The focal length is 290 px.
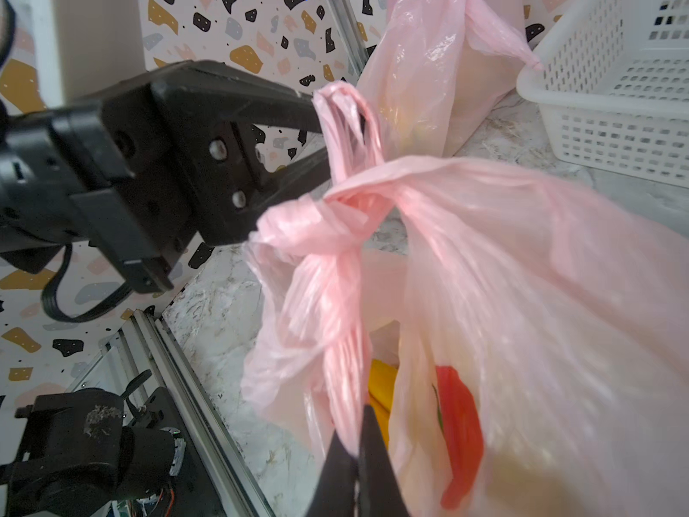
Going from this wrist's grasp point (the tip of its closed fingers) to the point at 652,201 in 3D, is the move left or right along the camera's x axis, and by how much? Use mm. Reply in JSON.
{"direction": "right", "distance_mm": 292}

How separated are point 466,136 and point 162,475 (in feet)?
1.771

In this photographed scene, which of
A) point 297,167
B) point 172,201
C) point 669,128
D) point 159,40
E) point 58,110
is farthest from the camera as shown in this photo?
point 159,40

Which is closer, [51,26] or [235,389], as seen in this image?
[51,26]

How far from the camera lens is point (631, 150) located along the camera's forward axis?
0.254m

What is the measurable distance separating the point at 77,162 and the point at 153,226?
0.026 metres

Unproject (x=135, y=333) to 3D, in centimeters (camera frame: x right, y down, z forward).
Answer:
(-37.4, 12.5, 53.8)

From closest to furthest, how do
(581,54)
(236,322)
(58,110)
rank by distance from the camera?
(58,110) < (581,54) < (236,322)

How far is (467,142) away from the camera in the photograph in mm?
410

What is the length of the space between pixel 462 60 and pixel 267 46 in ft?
1.388

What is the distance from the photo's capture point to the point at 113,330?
0.563 meters

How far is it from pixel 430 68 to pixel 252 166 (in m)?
0.265

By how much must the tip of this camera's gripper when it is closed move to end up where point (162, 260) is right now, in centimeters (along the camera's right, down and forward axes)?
(-7.4, -4.9, 1.8)

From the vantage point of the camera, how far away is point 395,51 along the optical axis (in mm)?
320

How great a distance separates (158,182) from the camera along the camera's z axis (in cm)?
11.0

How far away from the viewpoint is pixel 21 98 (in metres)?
0.409

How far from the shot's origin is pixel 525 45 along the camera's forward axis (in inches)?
10.20

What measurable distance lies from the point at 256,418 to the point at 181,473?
0.328 feet

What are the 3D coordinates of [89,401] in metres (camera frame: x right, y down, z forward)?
(-0.238, 0.125, 0.282)

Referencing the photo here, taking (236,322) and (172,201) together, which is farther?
(236,322)

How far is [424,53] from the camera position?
0.991 ft

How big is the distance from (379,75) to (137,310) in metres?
0.581

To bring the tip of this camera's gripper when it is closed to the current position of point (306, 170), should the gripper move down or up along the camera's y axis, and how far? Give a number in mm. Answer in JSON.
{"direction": "up", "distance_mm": 87}

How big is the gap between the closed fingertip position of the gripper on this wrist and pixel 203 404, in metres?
0.373

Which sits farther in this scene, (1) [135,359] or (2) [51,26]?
(1) [135,359]

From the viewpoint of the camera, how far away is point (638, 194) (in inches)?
10.74

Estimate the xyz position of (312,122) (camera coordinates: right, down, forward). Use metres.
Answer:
(-0.013, -0.052, 0.118)
